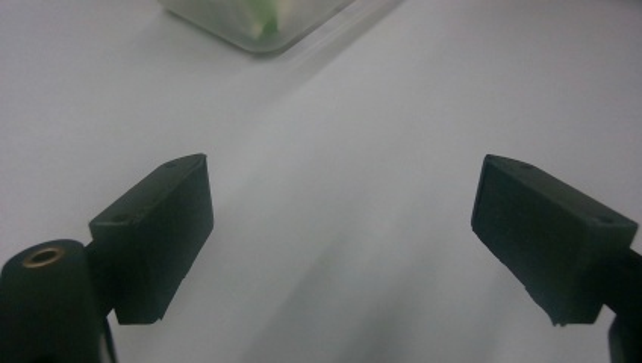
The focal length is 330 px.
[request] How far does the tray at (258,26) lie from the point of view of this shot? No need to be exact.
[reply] 20 centimetres
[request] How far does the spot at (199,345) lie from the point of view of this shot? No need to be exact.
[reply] 12 centimetres
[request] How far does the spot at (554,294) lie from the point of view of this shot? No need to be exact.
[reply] 7 centimetres
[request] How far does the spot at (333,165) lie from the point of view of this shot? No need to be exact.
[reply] 17 centimetres
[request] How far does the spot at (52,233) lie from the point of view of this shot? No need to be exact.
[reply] 15 centimetres
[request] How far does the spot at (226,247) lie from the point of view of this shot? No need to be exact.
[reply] 14 centimetres
